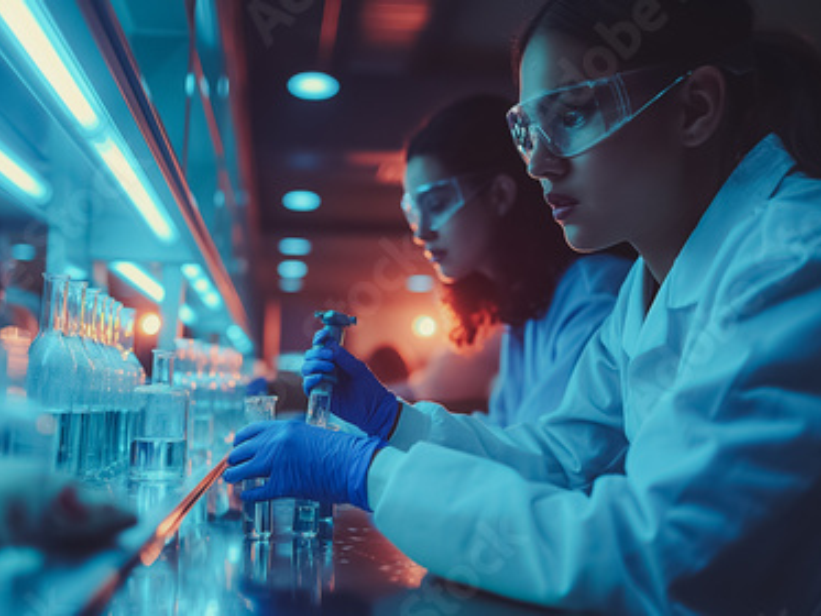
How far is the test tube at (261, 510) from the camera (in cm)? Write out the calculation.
Edge pixels: (261, 394), (255, 540)
Real size ≈ 23.4 cm
Size in the image = √((261 - 255)² + (540 - 394)²) = 146 px
Focal length ≈ 670 px
Depth = focal length × real size / size in the image = 670 × 23.4 / 146 = 107.4 cm
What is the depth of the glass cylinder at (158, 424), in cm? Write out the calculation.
Edge pixels: (163, 350), (156, 481)
Real size ≈ 25.0 cm
Size in the image = √((163 - 156)² + (481 - 350)²) = 131 px
Depth = focal length × real size / size in the image = 670 × 25.0 / 131 = 127.9 cm
